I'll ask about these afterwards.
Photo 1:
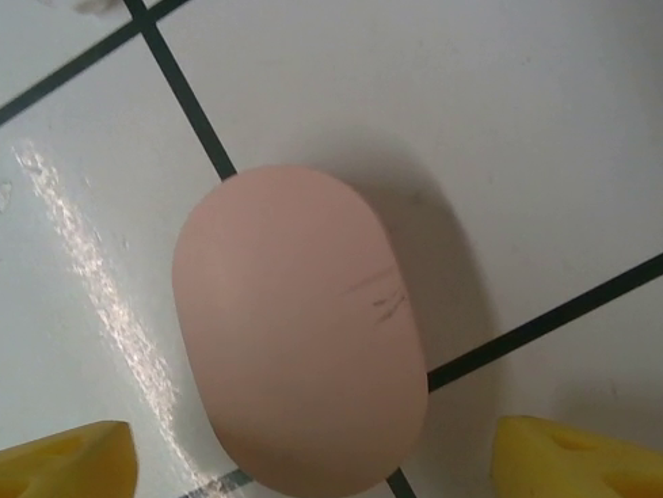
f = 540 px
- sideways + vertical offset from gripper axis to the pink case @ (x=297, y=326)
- 0.3 cm to the left / 1.9 cm up
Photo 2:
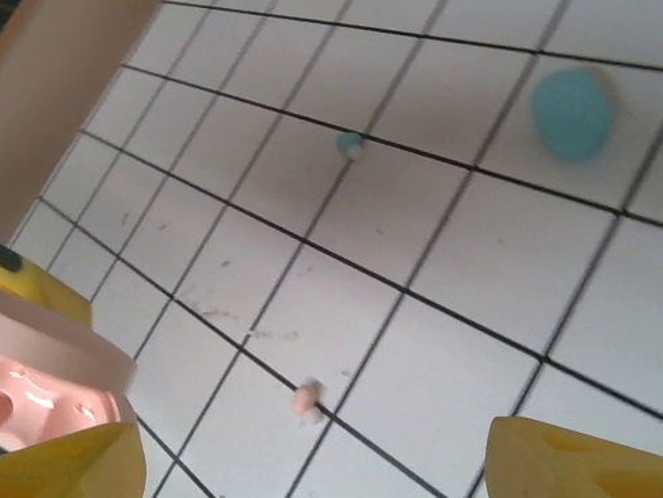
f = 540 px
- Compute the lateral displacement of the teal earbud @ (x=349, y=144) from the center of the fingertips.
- 3.5 cm to the right
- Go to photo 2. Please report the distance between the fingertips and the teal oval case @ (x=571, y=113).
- around 31.7 cm
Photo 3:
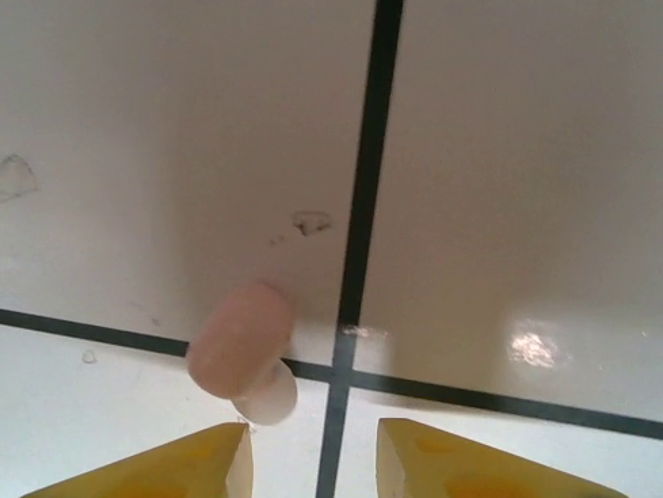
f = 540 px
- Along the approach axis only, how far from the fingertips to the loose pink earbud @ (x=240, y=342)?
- around 1.0 cm
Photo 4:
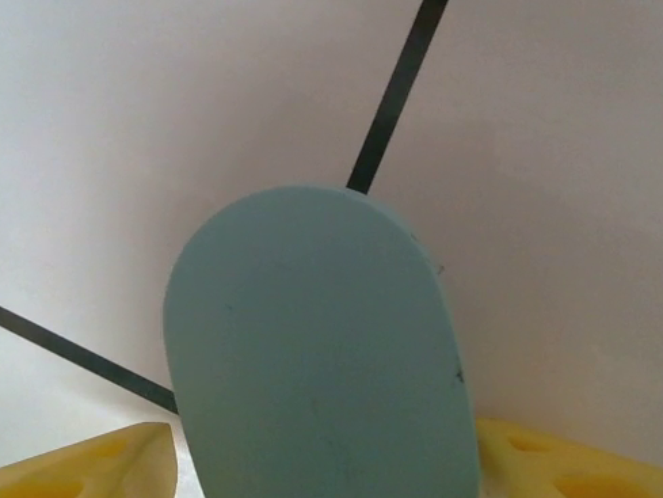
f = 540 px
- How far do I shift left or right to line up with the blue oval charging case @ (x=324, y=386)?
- 0.1 cm to the right
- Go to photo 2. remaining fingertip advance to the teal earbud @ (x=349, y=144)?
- around 36.0 cm
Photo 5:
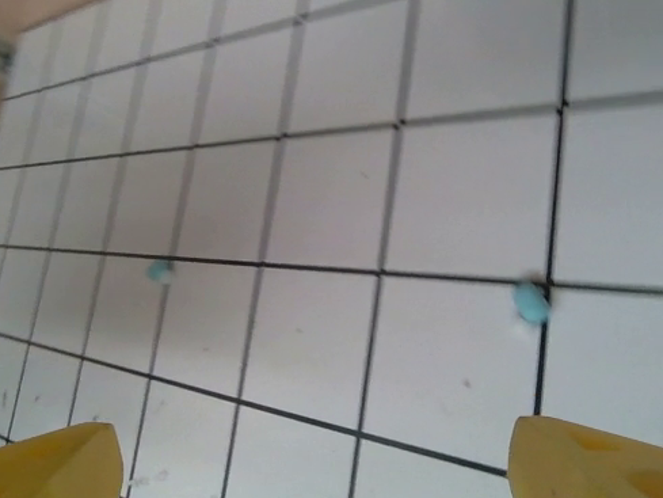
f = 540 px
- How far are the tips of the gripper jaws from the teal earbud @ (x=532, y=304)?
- around 21.4 cm
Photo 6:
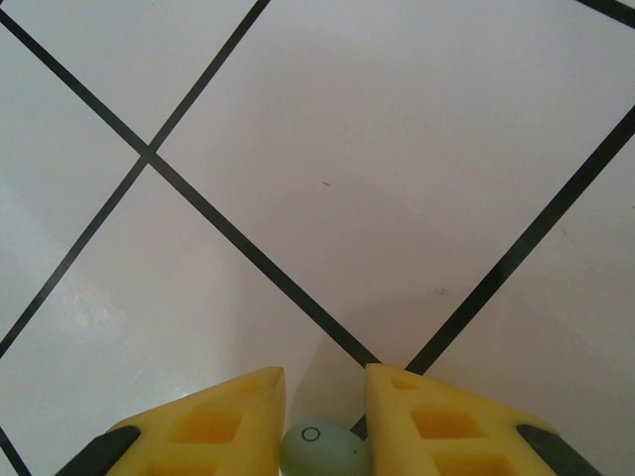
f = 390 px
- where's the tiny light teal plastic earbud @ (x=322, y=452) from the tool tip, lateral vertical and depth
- 0.1 cm to the left / 0.5 cm down / 1.3 cm back
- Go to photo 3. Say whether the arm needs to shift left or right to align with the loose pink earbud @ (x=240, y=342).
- left
